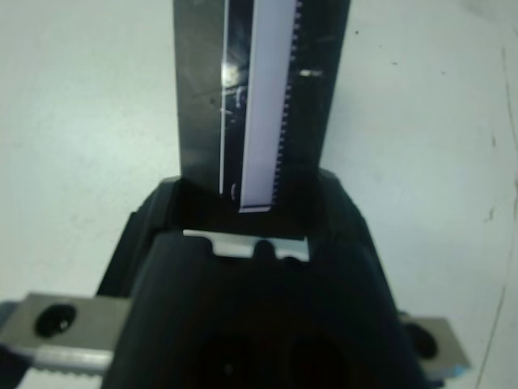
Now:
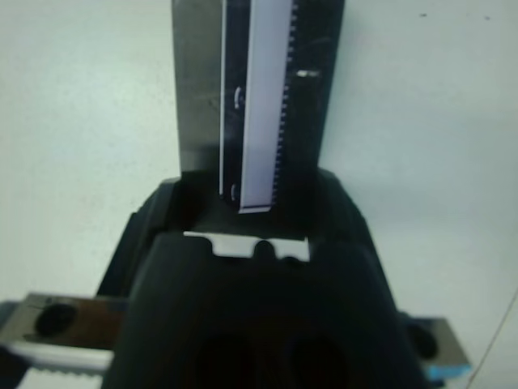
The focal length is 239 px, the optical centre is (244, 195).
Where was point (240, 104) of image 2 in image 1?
moved
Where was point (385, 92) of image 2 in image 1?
[365, 101]
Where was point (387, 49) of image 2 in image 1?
[367, 72]
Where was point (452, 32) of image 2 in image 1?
[415, 71]
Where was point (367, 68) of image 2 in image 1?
[352, 81]
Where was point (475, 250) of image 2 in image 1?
[444, 251]
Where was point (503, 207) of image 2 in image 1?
[466, 214]
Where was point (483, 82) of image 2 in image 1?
[440, 109]
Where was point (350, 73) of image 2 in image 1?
[339, 82]
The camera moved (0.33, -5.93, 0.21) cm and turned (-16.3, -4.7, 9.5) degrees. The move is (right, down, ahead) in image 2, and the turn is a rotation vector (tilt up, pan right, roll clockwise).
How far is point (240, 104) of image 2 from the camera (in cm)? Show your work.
In image 1: it moved, so can't triangulate
Depth by eye ≈ 8.5 cm
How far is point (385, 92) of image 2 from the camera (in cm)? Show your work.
In image 1: (365, 101)
Lens distortion: small
Corrected for the turn = (365, 101) rotated by (16.3, 4.7, -9.5) degrees = (390, -25)
Shift in y = -25 - 92 = -117 px
Pixels from centre = -25 - 195 = -220 px
Depth = (focal length × move down - pixels from centre × move ahead) / shift = (239 × (-5.93) - (-220) × 0.21) / (-117) = (-1417.27 - (-46.2)) / (-117) = -1371.07 / (-117) = 11.7 cm
